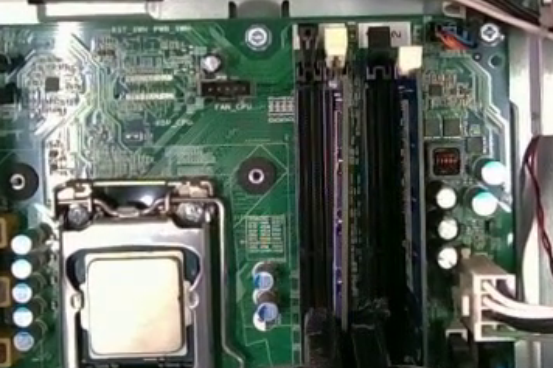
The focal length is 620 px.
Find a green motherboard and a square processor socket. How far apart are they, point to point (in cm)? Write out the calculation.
Green motherboard: pixel (271, 165), depth ~ 19.5 cm
Square processor socket: pixel (137, 311), depth ~ 18.9 cm
Difference across the image ~ 6.0 cm
Depth difference = 19.5 - 18.9 = 0.6 cm
Straight-line distance = sqrt(difference across the image**2 + depth difference**2) = sqrt(6.0**2 + 0.6**2) = 6.0 cm
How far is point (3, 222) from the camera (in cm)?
18.7
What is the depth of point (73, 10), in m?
0.20
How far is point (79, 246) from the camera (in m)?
0.19
